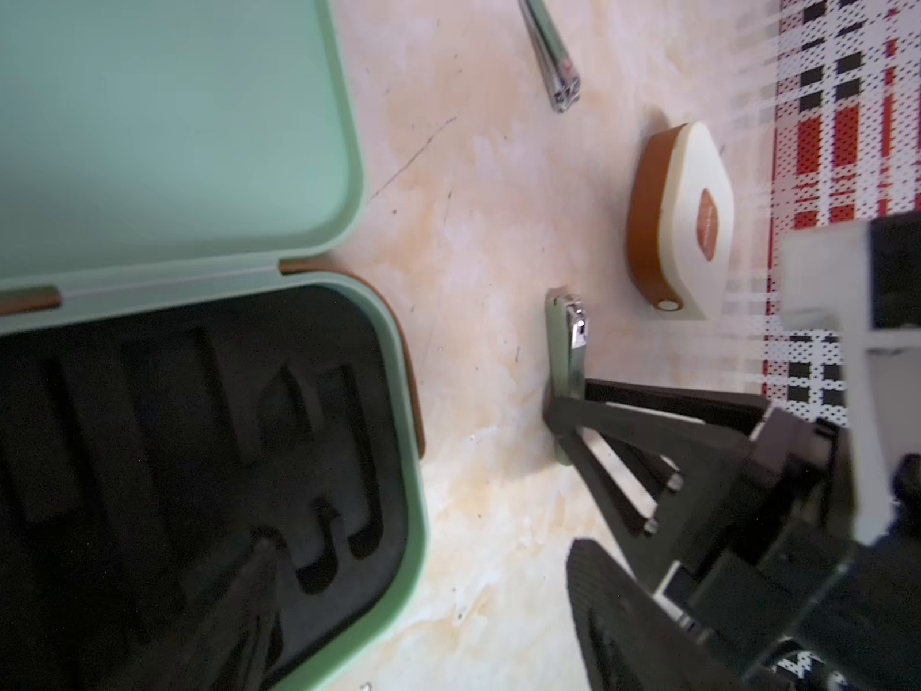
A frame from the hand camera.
Does the robot need to move its hand up or down, as its camera sees things, to point at the lid? Up
Along the direction of approach, how far does the lid lie ahead of the tips? 30 millimeters
Measure the sideways offset of the lid from the jaws. Left 72 millimeters
